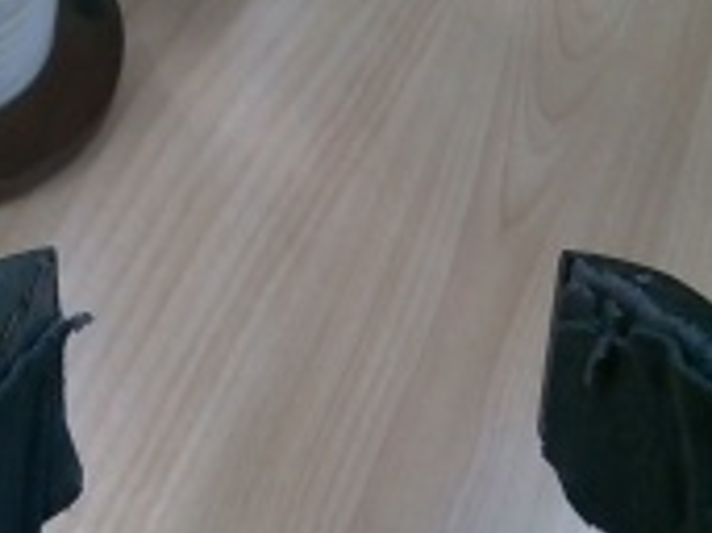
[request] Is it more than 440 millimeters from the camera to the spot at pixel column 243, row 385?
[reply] No.
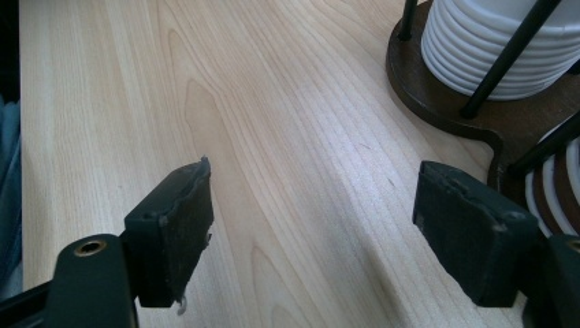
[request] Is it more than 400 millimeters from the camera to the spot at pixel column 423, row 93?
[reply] No.
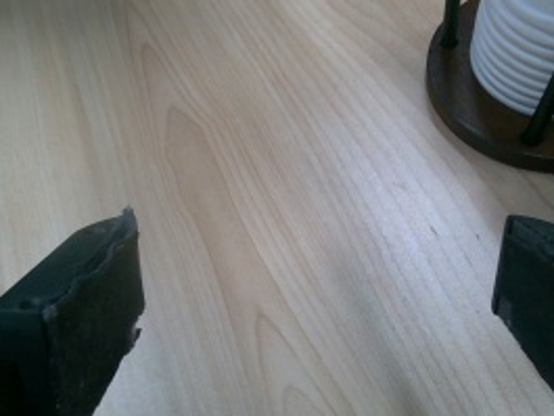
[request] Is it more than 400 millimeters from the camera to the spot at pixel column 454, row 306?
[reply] No.
